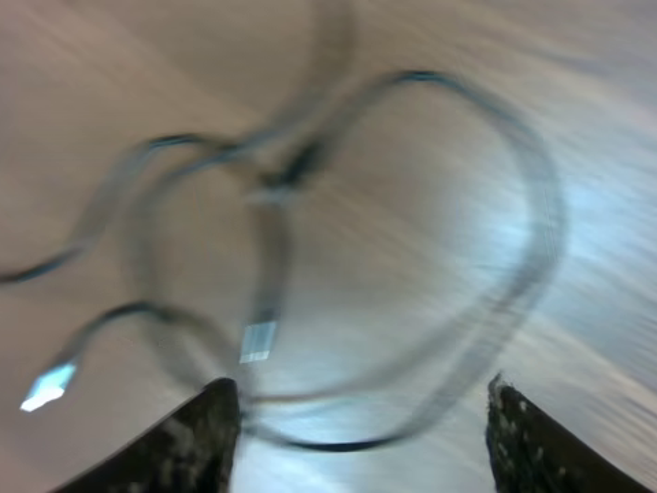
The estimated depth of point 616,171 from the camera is 8.8 inches.
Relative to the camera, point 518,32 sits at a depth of 8.8 inches.
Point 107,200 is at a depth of 11.2 inches.
